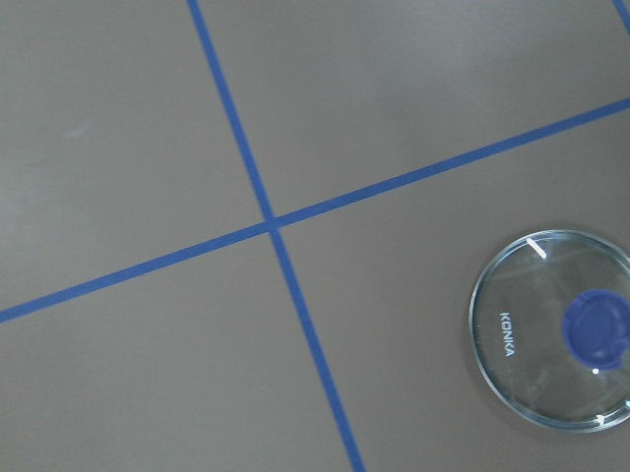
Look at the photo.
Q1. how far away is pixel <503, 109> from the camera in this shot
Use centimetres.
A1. 43.4

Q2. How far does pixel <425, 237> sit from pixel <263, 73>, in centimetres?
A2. 21.8

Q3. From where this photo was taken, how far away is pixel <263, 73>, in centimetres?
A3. 43.6

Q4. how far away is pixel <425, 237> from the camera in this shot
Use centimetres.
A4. 41.5

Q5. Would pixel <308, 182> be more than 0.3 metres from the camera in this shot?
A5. Yes.

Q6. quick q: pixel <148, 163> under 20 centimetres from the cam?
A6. No.

